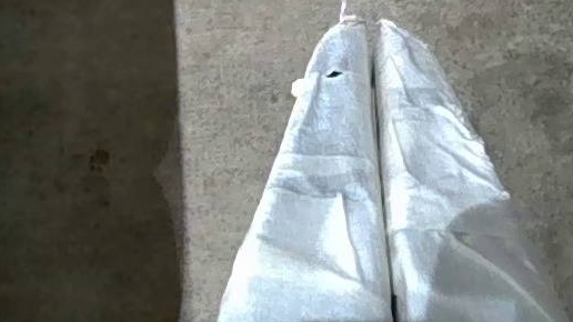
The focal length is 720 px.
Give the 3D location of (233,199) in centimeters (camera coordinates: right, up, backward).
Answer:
(-4.5, -3.3, -63.7)

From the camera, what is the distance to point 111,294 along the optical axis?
2.066 ft

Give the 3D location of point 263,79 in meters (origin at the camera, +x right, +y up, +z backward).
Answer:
(-0.020, 0.073, -0.642)

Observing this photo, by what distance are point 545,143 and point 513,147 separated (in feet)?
0.098

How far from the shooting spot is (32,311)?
0.627 meters

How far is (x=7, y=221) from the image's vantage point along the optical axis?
2.064ft

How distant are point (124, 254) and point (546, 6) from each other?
0.441 metres

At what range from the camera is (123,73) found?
25.14 inches

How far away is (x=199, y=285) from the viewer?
24.91 inches

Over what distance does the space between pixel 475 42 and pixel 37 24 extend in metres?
0.396

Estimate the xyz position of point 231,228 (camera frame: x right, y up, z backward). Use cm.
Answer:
(-4.7, -5.7, -63.4)

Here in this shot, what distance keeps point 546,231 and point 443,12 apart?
0.216 metres

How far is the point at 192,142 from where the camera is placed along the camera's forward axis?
2.093 feet

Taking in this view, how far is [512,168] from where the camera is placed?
64.2cm

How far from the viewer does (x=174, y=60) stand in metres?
0.641

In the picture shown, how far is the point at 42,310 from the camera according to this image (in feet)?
2.058
